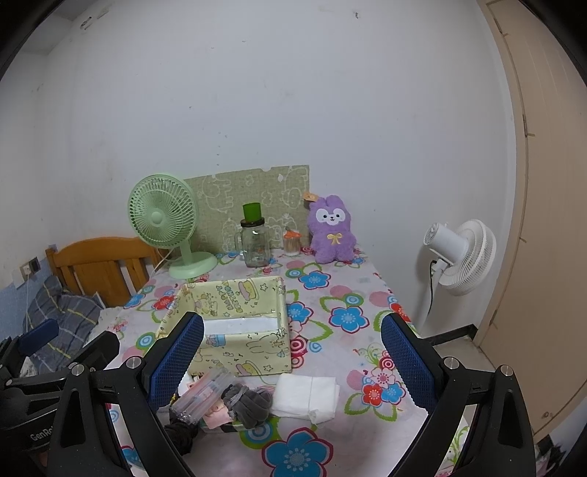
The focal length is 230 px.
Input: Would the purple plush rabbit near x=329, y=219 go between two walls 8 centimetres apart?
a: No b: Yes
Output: a
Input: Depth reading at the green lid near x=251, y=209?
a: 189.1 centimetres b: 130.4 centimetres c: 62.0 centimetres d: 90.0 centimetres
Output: c
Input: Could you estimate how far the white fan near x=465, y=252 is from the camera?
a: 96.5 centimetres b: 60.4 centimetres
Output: b
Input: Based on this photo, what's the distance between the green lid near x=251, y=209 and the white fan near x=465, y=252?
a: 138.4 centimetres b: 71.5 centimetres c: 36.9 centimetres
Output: b
